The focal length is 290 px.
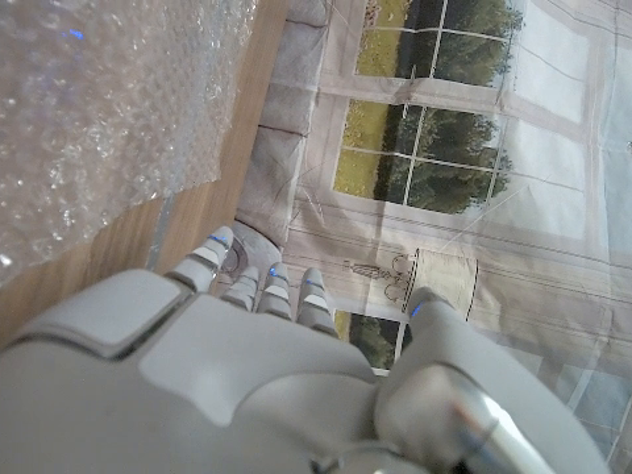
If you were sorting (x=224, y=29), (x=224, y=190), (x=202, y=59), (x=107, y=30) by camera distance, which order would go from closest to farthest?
1. (x=107, y=30)
2. (x=202, y=59)
3. (x=224, y=29)
4. (x=224, y=190)

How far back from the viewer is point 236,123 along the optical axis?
1.226 feet

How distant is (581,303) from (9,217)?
69.0 cm

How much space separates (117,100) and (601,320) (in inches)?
27.48

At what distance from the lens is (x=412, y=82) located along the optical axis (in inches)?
20.25

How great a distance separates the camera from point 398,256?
0.52 meters

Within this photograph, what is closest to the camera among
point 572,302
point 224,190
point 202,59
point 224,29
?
point 202,59

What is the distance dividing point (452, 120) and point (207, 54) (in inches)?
16.58

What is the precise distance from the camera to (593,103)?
56.3cm

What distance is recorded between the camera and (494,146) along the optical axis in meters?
0.51

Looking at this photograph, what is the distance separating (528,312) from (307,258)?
1.244 feet

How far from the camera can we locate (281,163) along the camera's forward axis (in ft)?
1.70

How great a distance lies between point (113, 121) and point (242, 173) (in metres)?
0.35

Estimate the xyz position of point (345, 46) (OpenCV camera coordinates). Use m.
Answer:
(0.049, -0.309, 0.533)

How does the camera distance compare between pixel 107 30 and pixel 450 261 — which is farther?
pixel 450 261

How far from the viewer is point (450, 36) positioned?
20.05 inches

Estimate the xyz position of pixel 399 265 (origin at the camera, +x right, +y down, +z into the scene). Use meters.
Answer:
(0.141, 0.046, 0.518)

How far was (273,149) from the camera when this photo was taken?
52.0 centimetres

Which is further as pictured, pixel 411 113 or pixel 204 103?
pixel 411 113

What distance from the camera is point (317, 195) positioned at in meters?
0.52

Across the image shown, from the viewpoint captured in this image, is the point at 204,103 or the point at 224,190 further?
the point at 224,190

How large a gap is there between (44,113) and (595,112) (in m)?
0.76

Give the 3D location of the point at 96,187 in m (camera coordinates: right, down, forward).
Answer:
(-0.108, -0.022, 0.135)
